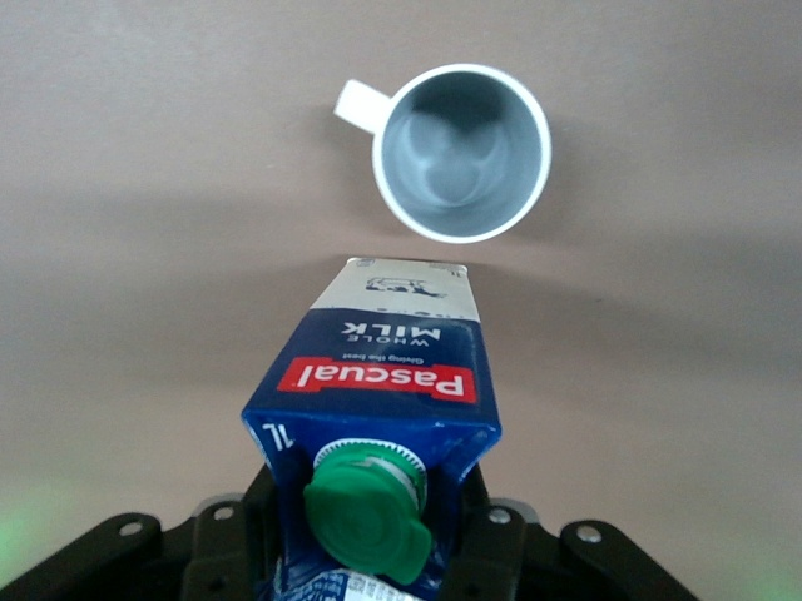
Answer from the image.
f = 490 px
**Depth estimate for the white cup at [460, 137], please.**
31.3 centimetres

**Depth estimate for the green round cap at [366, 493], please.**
11.5 centimetres

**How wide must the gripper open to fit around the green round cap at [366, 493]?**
2.9 centimetres

